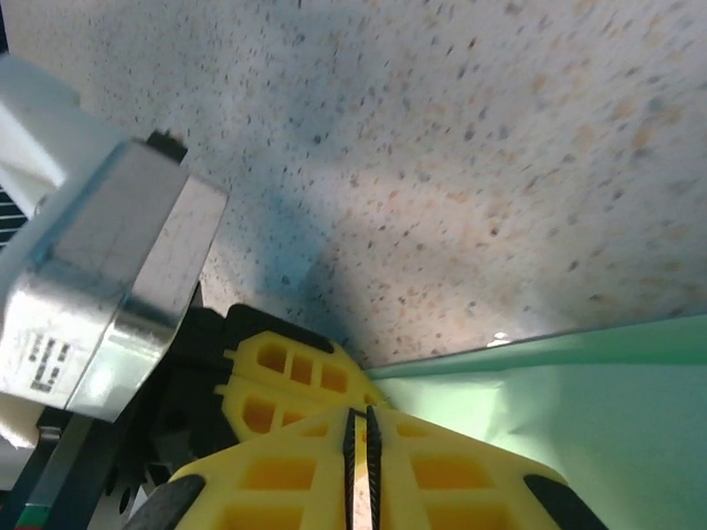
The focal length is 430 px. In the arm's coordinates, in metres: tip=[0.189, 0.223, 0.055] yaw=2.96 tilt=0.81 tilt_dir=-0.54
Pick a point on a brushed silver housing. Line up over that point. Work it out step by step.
Brushed silver housing: at (101, 287)
Where the gripper would land: (478, 360)
Error right in the image ~ -0.013 m
Error up in the image ~ 0.037 m
Image right, in the arm's axes = (cos(yaw), sin(yaw)) = (cos(2.96), sin(2.96)) = (-0.984, 0.181)
Image up, in the arm's axes = (-sin(yaw), cos(yaw)) = (-0.181, -0.984)
Move = error right * image right + error up * image up = -0.013 * (-0.984, 0.181) + 0.037 * (-0.181, -0.984) = (0.006, -0.039) m
New position = tip + move = (0.189, 0.223) + (0.006, -0.039) = (0.195, 0.184) m
Distance to move = sqrt(0.006**2 + (-0.039)**2) = 0.039 m
Lined up before the move (within 0.02 m)? 0.039 >= 0.02, so no
